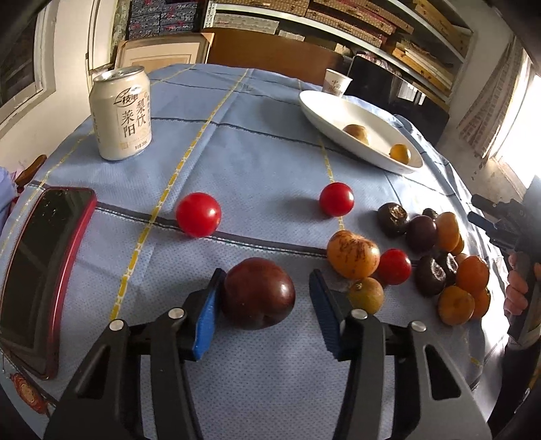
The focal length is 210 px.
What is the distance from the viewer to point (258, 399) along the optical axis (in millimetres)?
82

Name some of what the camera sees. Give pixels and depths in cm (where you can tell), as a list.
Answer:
- dark purple plum (259, 293): 9.3 cm
- red-cased phone (41, 264)
- paper cup (335, 81): 41.6 cm
- white drink can (121, 113): 13.1 cm
- plate (314, 105)

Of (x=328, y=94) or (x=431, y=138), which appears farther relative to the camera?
(x=431, y=138)

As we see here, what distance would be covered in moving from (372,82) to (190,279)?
1438mm

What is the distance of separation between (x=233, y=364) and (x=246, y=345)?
0.045ft

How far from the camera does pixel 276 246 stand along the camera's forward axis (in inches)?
5.98

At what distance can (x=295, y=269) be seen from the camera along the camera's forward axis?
5.62 inches

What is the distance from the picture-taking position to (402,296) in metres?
0.146

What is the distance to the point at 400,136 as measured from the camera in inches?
13.97

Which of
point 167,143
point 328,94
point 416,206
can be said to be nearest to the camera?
point 167,143

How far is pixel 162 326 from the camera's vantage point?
0.064m

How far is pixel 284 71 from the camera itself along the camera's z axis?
1.032m

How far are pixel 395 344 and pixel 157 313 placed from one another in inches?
4.79

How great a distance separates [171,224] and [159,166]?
7.4 cm

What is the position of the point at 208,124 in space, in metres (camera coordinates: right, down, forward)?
(-0.077, -0.128, 0.240)

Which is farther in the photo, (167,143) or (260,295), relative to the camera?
(167,143)

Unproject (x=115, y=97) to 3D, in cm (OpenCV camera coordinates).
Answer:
(-13.0, -10.8, 11.7)

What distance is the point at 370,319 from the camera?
0.069 metres
